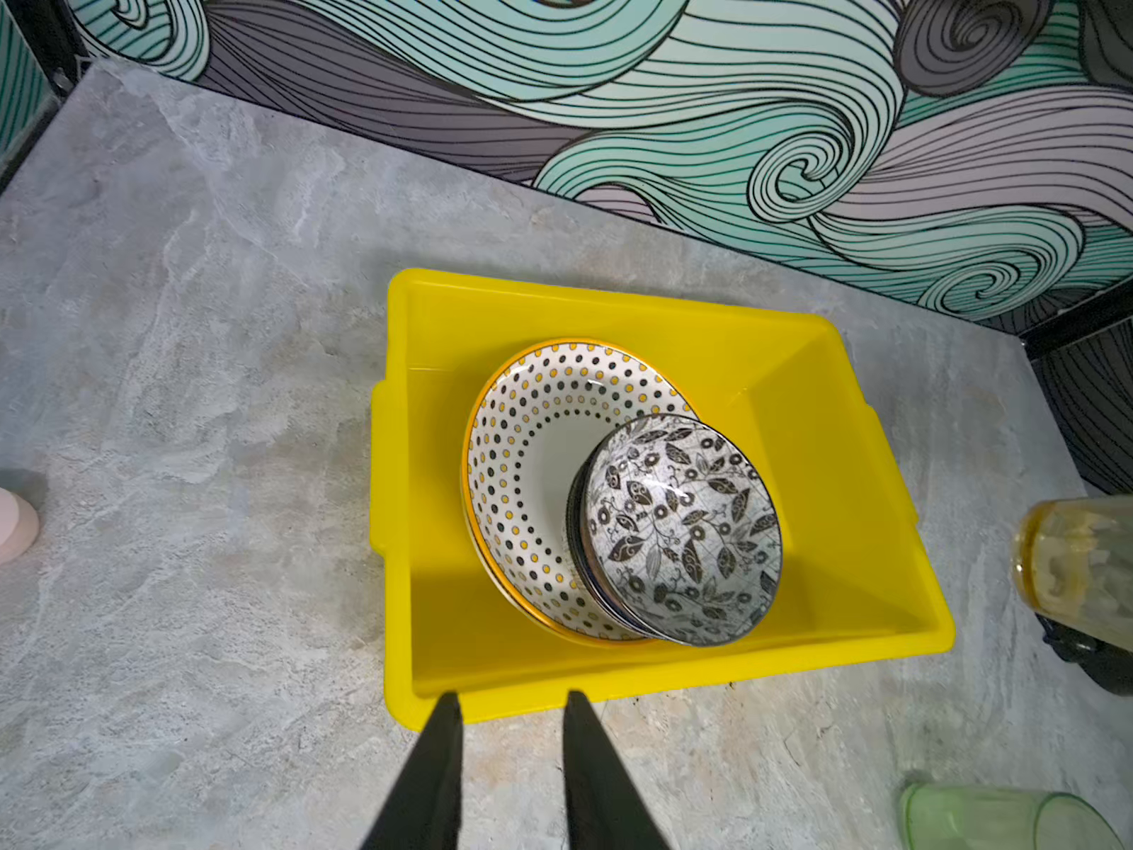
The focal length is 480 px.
1. From this photo, how wide is the yellow plastic bin at 858,606?
A: 5.8 cm
B: 47.4 cm
C: 11.7 cm
D: 23.5 cm
D
2. depth from camera for the yellow plastic bin at 858,606
A: 36.2 cm
B: 53.2 cm
A
